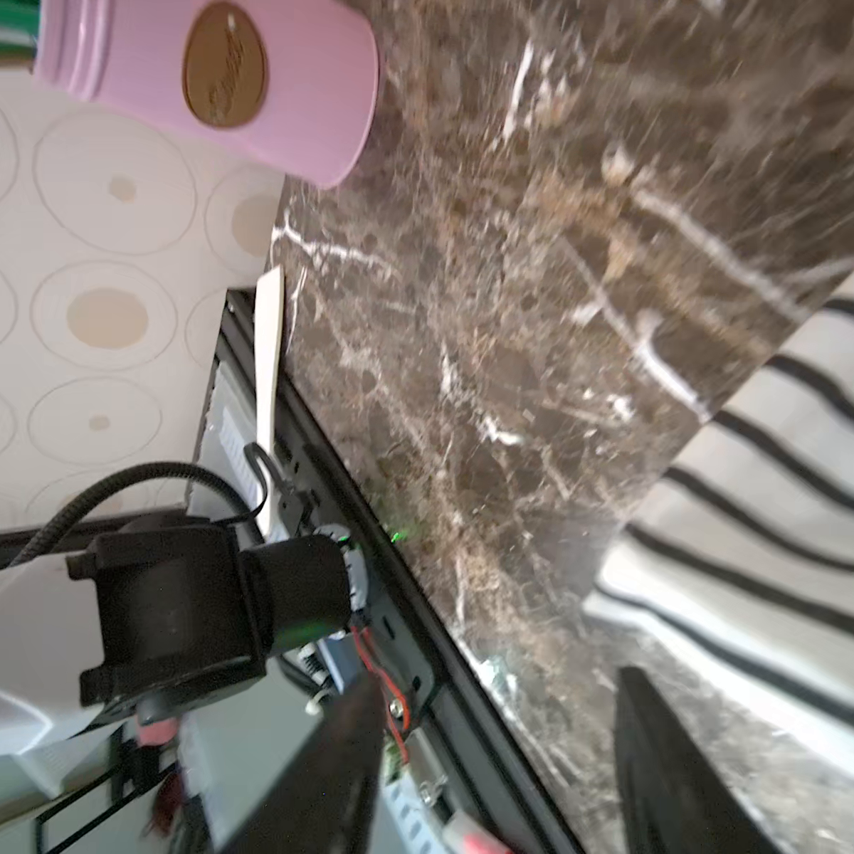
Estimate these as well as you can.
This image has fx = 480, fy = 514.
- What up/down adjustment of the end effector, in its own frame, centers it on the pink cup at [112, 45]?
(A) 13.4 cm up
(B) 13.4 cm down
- (A)
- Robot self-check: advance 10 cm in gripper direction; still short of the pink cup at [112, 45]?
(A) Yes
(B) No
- (A)
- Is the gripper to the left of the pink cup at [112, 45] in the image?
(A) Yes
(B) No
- (B)
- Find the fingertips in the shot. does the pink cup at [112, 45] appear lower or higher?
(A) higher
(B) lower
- (A)
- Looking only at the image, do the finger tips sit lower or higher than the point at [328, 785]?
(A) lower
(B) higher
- (B)
